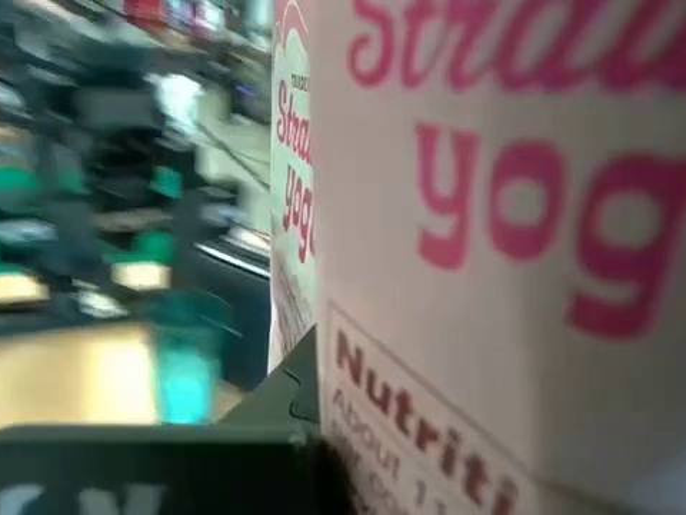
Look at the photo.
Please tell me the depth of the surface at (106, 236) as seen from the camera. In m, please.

0.329 m

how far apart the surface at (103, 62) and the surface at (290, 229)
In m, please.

0.296 m

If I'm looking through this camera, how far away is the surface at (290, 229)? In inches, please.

4.9 in

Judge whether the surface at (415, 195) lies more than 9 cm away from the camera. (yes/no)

no

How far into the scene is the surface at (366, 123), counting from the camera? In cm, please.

5.6 cm

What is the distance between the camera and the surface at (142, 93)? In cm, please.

33.6 cm

